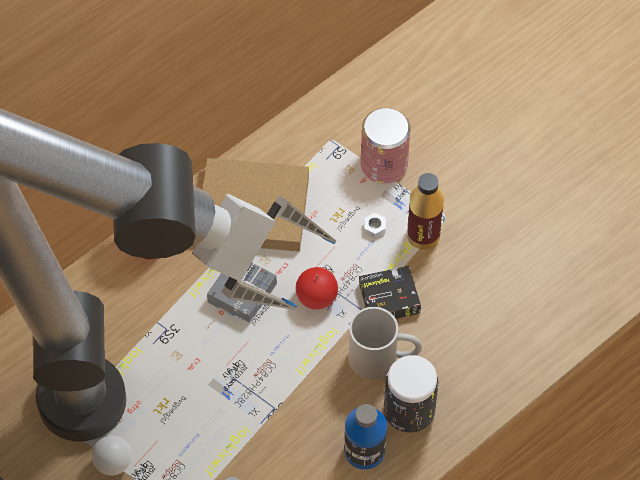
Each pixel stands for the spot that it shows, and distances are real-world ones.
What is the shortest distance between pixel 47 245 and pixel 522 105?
96.1 cm

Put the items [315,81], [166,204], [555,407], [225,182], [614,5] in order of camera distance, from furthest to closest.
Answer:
[315,81] > [555,407] > [614,5] > [225,182] > [166,204]

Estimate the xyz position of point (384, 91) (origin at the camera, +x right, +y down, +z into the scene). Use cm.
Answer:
(10.3, -23.7, 330.5)

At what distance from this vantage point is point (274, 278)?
3.10 meters

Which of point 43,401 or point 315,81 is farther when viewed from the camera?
point 315,81

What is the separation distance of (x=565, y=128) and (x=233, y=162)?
0.53 m

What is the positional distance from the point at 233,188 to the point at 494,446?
81.8 cm

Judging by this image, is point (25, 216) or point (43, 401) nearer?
point (25, 216)

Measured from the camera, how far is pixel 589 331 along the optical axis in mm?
3092

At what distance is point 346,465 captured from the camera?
2.98 meters

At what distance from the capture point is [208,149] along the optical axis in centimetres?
394.9

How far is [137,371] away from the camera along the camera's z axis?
3.06 meters

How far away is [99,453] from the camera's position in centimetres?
293.5

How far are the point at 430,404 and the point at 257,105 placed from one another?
116.5 centimetres

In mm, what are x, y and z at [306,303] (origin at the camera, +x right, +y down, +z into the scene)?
(-20, 94, 3076)

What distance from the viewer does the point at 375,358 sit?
2.99 meters

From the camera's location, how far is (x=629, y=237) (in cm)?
317.3
